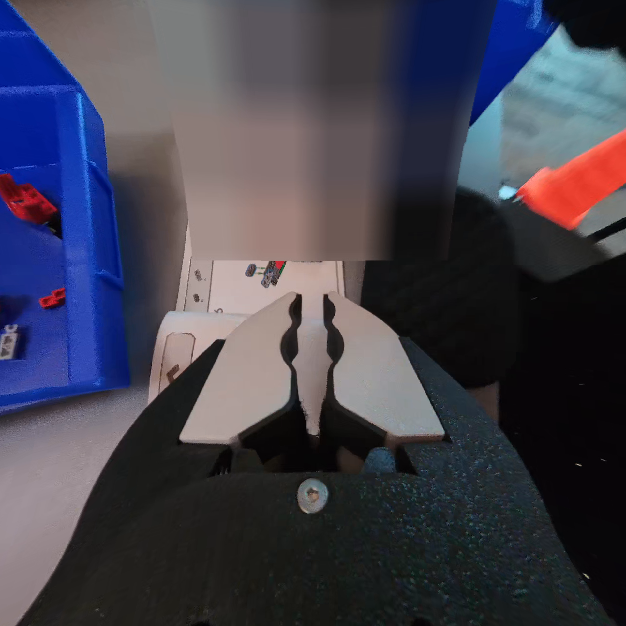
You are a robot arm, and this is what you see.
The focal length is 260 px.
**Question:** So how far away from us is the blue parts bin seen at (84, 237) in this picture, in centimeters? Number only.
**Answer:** 14.5

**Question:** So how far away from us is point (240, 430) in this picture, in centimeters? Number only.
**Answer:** 6.5

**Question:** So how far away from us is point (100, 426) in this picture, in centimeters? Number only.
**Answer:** 16.4

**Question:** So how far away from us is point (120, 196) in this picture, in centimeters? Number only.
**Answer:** 21.4

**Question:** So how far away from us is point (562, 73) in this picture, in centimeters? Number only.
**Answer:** 162.8

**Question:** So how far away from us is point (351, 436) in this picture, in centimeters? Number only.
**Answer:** 7.1

